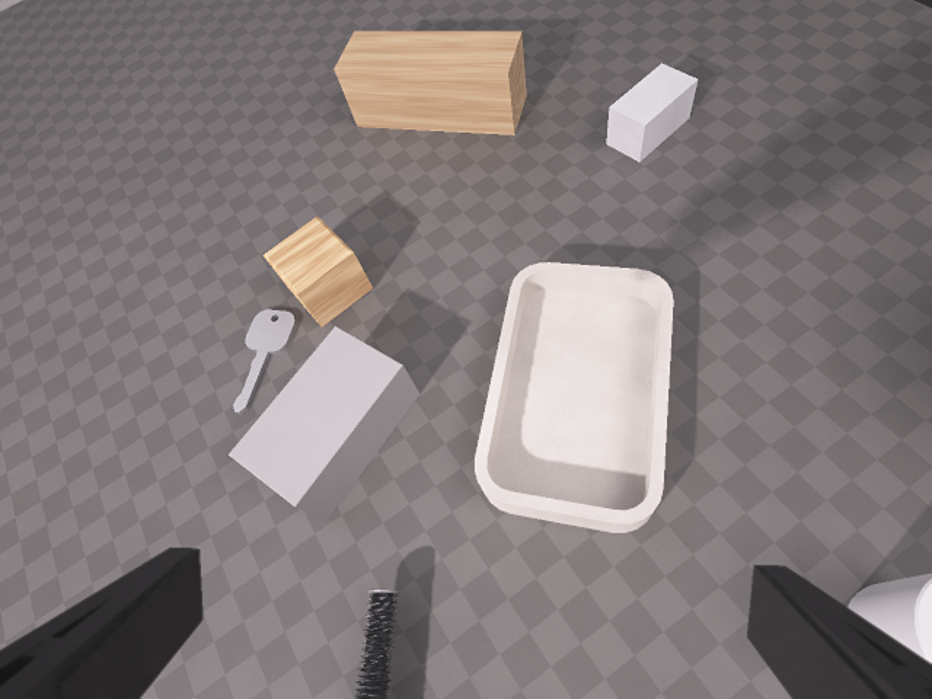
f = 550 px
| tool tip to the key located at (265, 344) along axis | 0.176 m. |
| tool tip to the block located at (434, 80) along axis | 0.224 m. |
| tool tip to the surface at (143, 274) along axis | 0.220 m. |
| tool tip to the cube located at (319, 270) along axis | 0.161 m. |
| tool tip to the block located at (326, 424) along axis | 0.119 m. |
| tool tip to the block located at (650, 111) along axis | 0.201 m. |
